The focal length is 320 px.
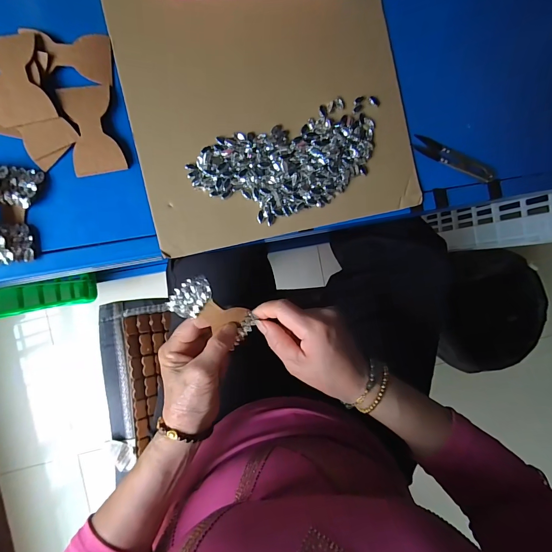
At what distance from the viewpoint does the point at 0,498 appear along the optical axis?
0.904 metres

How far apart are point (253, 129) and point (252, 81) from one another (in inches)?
2.09

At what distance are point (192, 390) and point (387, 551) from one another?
0.591 feet

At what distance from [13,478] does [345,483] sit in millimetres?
1127

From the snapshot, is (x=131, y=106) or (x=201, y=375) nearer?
(x=201, y=375)

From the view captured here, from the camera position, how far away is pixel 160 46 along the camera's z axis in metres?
0.325

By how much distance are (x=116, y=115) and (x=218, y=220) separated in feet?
0.462

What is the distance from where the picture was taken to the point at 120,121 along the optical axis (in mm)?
317

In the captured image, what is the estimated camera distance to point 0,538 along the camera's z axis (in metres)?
0.901

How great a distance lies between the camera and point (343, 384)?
285mm

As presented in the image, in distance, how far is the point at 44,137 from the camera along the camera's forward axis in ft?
0.989

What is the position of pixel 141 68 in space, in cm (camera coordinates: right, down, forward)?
(-13.6, -20.9, 32.3)

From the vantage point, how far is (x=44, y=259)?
1.030ft

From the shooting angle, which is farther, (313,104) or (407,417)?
(313,104)

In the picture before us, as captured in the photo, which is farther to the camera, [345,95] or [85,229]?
[345,95]

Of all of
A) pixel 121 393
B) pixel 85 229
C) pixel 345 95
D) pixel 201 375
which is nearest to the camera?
pixel 201 375

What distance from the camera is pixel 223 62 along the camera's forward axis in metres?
0.334

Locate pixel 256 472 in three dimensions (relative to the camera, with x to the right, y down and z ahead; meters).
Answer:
(-0.018, 0.185, 0.301)

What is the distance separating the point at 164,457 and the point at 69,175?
0.281 meters

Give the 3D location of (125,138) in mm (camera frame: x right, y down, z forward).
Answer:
(-149, -137, 318)

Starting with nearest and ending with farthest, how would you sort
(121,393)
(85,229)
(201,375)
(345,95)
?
(201,375) < (85,229) < (345,95) < (121,393)

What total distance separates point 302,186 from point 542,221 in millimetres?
496

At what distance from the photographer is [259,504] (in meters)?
0.223
